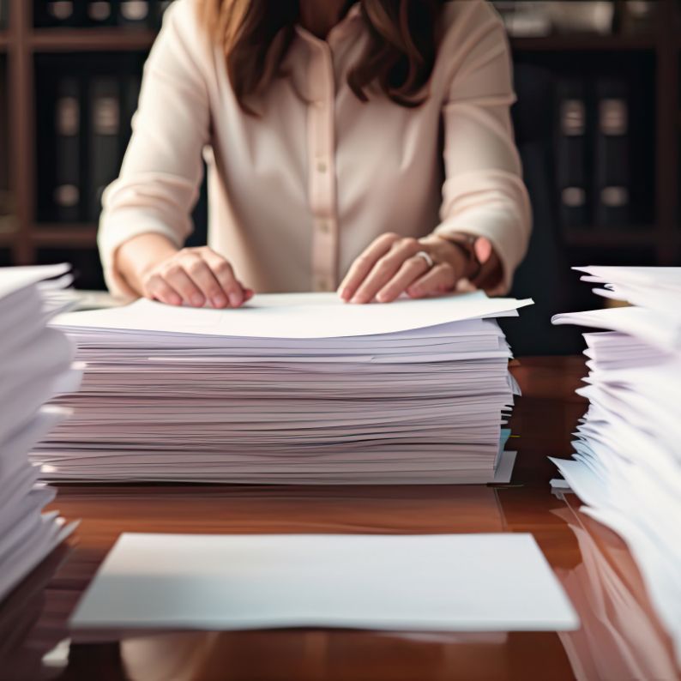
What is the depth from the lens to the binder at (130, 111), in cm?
257.2
